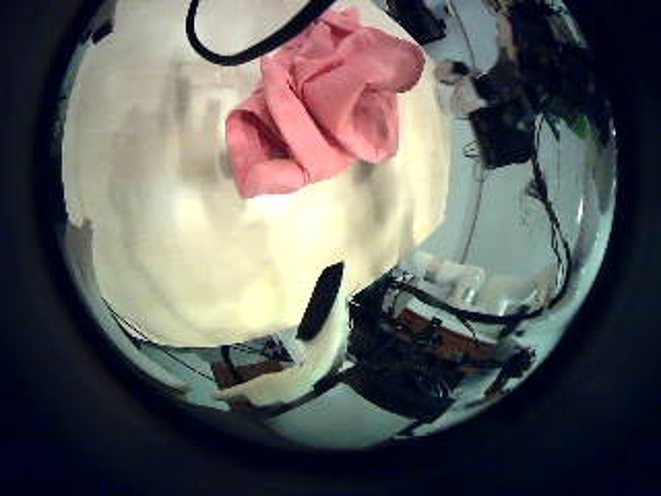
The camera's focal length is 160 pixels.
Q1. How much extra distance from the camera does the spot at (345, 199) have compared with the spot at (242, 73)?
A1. 0.119 m

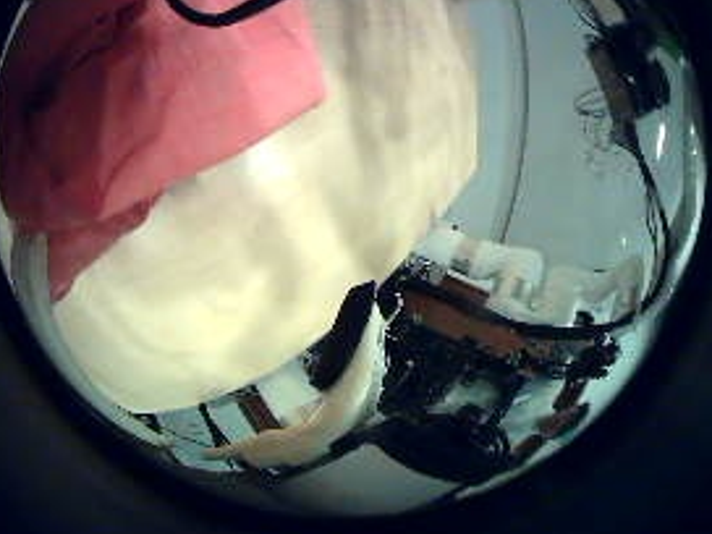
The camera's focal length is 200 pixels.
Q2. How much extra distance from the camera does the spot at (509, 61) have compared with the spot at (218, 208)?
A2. 0.265 m

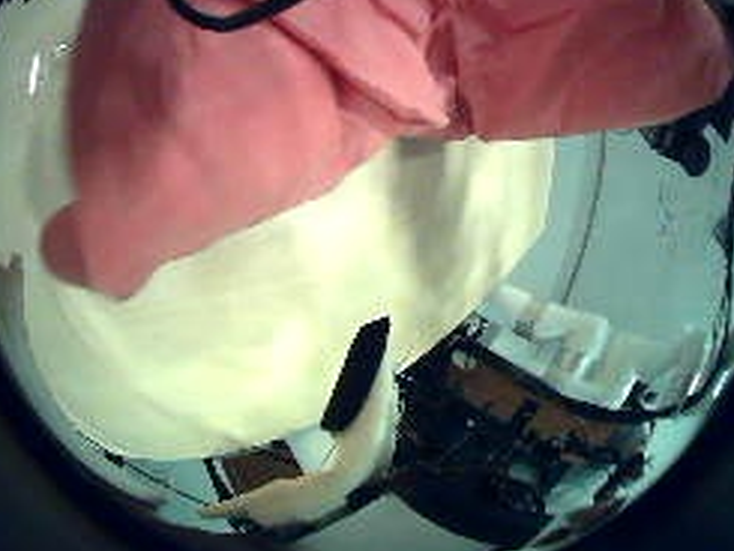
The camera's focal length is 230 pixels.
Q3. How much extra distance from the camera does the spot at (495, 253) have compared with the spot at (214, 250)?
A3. 0.266 m

